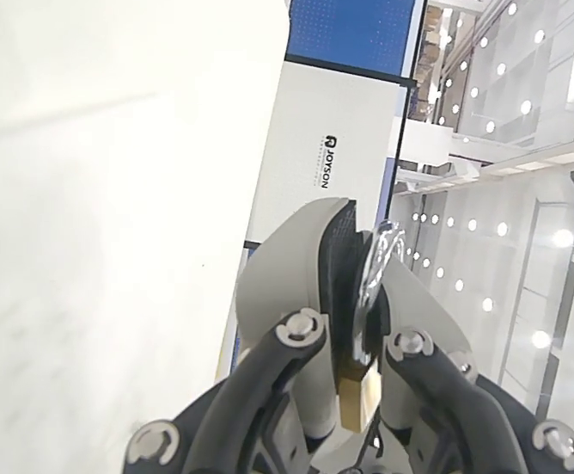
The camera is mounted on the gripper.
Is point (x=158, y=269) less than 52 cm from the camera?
yes
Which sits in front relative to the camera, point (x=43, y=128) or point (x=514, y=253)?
point (x=43, y=128)
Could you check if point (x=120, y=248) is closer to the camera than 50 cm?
yes
